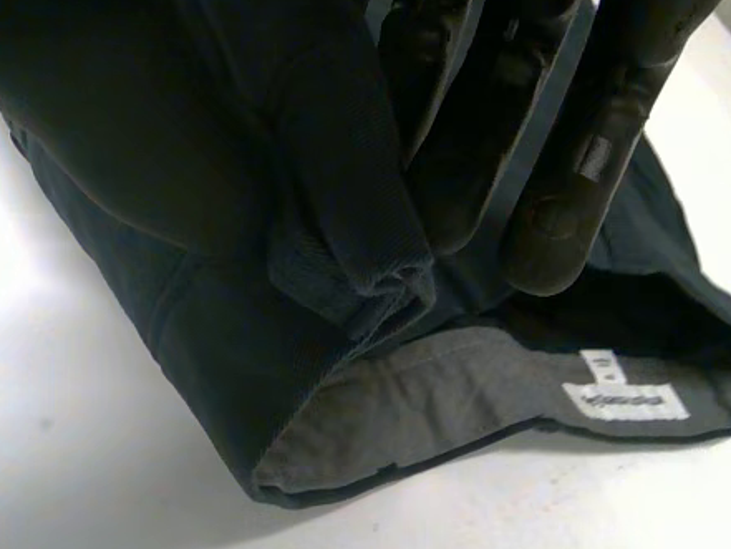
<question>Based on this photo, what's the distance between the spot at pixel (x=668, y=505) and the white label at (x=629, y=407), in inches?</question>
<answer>Around 1.6 inches, point to point.</answer>
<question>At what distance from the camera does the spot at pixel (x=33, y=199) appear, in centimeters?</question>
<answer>20.5 centimeters or so.</answer>
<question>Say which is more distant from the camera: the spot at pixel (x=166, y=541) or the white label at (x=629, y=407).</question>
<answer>The white label at (x=629, y=407) is the more distant one.</answer>
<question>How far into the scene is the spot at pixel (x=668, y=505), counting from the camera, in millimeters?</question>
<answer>Looks like 265 millimeters.</answer>
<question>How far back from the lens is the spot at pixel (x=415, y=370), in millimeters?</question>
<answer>Depth: 239 millimeters.</answer>
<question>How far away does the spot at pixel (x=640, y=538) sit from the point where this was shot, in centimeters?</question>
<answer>Looks like 25.0 centimeters.</answer>
